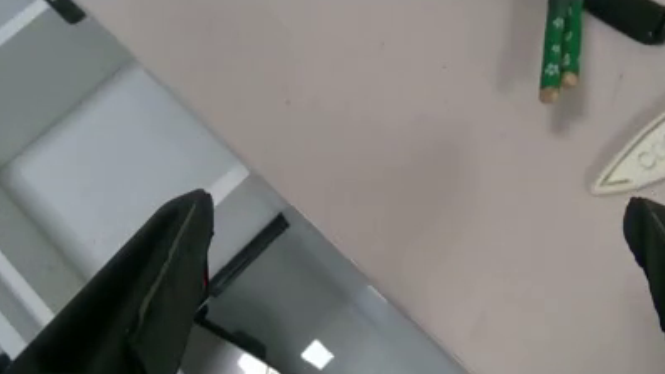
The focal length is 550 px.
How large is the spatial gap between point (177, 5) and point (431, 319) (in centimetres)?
18.4

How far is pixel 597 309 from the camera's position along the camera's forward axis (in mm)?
202

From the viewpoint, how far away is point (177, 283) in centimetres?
10.3

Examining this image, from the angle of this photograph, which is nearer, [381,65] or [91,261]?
[381,65]

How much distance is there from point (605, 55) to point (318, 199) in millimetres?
148

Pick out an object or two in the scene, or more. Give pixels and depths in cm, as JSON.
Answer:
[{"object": "chopsticks", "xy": [565, 17], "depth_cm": 22.2}, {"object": "spoon handle", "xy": [610, 0], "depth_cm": 24.2}]

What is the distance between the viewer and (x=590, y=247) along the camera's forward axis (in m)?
0.211

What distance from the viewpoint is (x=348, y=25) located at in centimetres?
25.7

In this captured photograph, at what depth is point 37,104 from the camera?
0.689 metres

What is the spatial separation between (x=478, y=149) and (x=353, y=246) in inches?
2.69

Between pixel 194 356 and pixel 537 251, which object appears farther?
pixel 194 356

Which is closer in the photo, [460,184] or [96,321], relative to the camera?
[96,321]

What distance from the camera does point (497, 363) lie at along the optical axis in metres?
0.197

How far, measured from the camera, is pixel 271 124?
0.786 feet

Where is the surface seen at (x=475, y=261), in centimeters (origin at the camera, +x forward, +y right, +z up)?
(21.2, 5.7, -3.0)

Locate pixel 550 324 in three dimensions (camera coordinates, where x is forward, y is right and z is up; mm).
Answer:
(201, 85, -53)

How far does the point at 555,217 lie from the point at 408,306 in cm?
7.1

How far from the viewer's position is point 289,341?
0.940 metres
